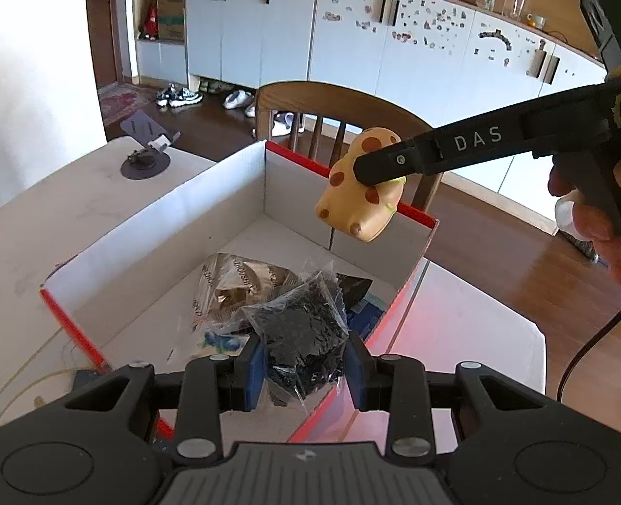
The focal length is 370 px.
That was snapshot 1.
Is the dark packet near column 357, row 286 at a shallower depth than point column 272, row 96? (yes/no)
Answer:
yes
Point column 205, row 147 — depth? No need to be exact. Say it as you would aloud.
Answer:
two hundred centimetres
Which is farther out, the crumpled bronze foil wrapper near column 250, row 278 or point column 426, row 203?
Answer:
point column 426, row 203
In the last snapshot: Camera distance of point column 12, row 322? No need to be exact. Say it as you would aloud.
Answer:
thirty centimetres
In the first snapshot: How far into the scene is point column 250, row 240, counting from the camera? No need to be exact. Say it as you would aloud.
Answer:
forty-three centimetres
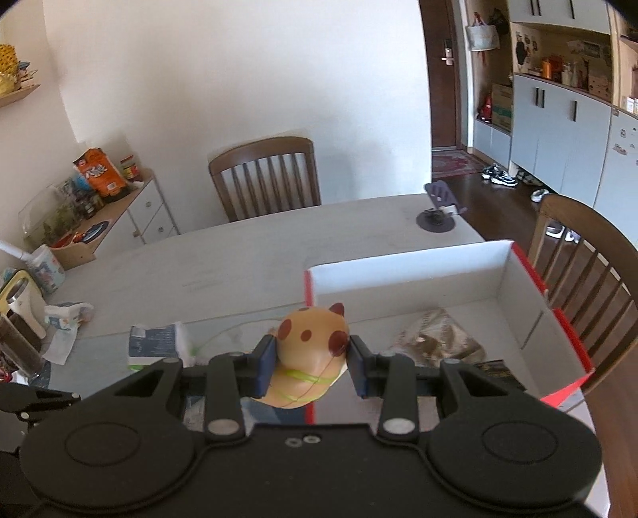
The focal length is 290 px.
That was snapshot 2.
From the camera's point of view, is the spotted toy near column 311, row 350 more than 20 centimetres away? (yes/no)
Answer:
no
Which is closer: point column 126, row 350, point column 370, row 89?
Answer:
point column 126, row 350
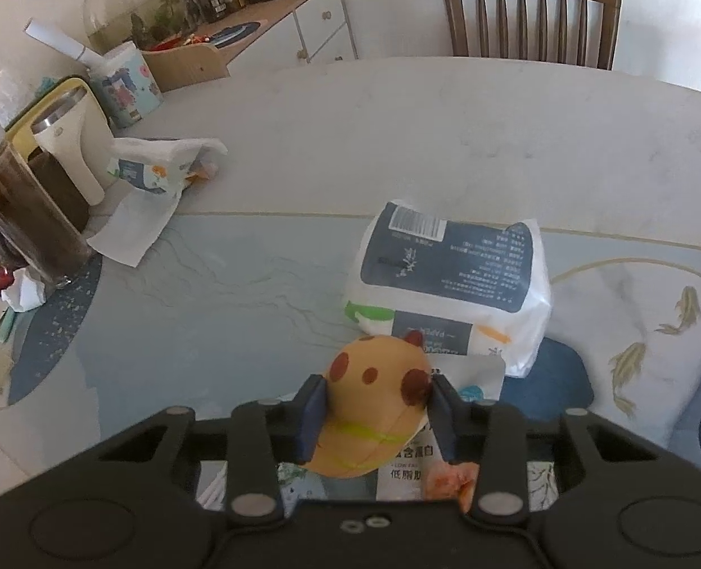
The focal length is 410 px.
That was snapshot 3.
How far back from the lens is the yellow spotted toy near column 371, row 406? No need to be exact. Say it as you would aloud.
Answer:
thirteen centimetres
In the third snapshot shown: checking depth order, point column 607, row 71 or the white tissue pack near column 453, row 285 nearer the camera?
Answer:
the white tissue pack near column 453, row 285
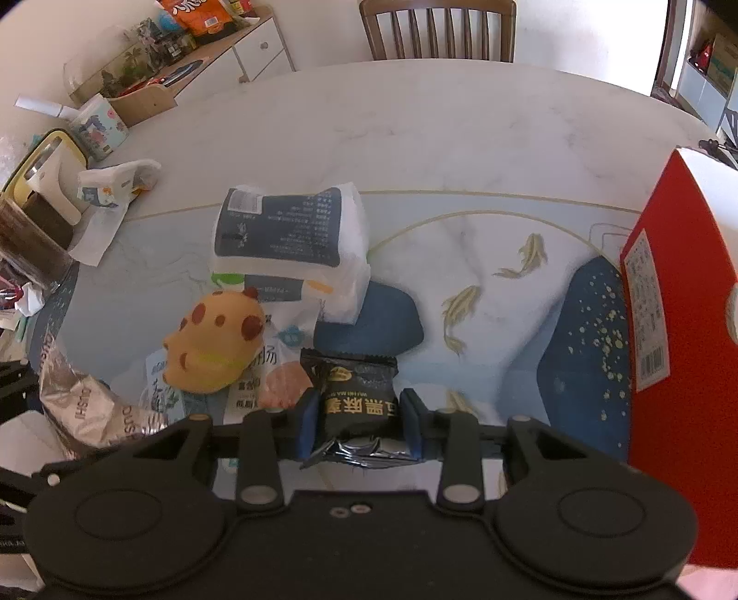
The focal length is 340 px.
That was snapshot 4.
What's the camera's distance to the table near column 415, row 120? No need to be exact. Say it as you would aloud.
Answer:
thirty-two centimetres
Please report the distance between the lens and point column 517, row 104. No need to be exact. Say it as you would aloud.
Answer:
thirty-one centimetres
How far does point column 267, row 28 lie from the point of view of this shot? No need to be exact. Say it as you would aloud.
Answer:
seventy-five centimetres
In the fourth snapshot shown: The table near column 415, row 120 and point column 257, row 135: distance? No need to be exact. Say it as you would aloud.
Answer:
nineteen centimetres
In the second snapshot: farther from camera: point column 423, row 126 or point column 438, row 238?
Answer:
point column 423, row 126
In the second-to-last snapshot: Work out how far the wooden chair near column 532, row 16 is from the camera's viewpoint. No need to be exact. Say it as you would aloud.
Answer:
eighty-five centimetres
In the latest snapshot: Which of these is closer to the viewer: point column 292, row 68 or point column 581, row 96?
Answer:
point column 581, row 96
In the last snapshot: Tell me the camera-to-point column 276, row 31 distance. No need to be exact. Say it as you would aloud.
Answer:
eighty centimetres
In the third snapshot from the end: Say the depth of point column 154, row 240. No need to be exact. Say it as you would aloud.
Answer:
one hundred thirteen centimetres
